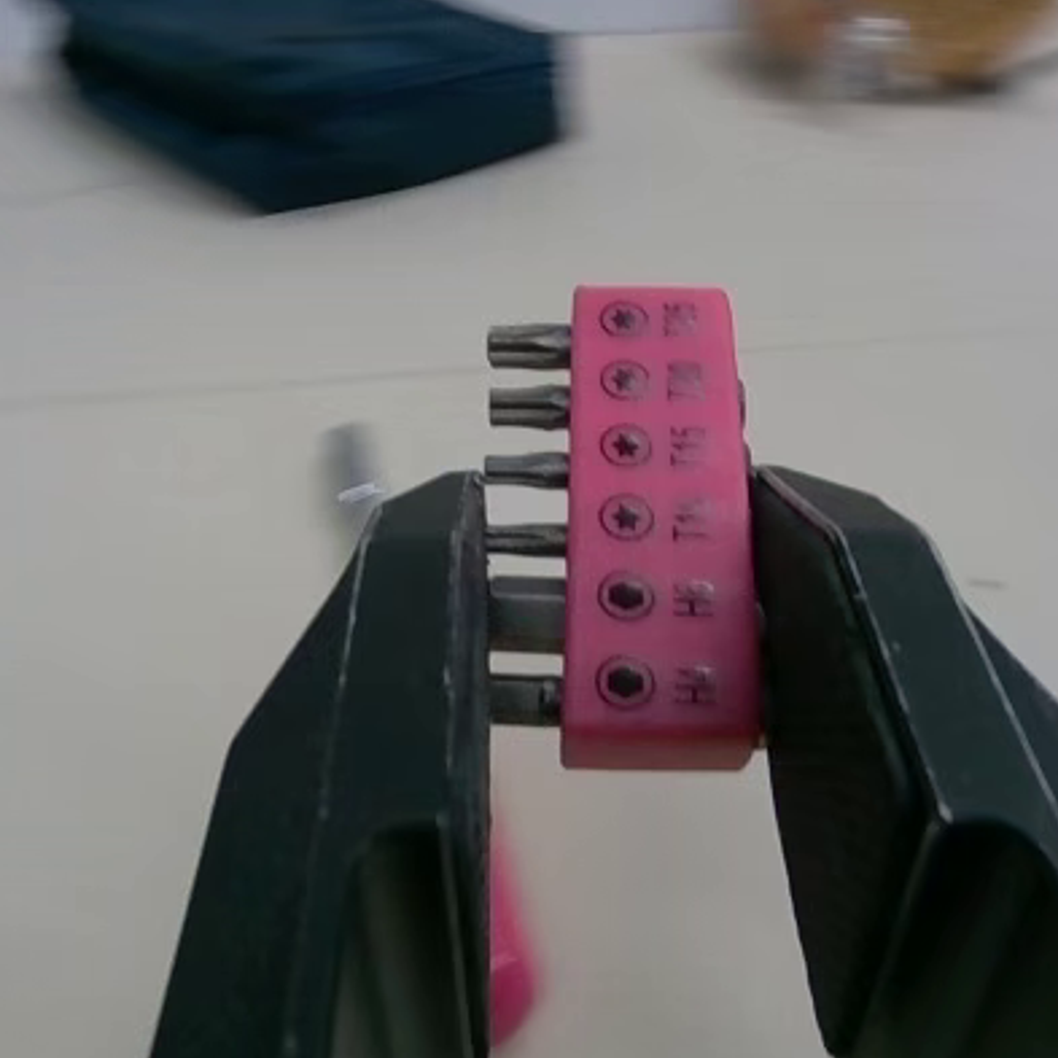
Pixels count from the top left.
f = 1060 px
the pink bit holder at <660, 534> grip opening (cm) = 1.5
the pink bit holder at <660, 534> depth from viewpoint (cm) = 8.8
